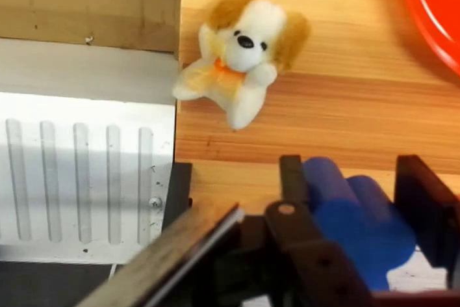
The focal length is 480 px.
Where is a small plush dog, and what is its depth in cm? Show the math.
Position in the image: (254, 35)
Edges: (216, 102), (270, 2)
Span in the image = sqrt((270 - 216)**2 + (102 - 2)**2) = 114 px
True span ~ 5.8 cm
Depth = focal length * true span / span in the image = 480 * 5.8 / 114 = 24.4 cm
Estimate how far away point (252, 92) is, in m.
0.242
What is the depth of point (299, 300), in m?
0.100
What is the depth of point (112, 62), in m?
0.329
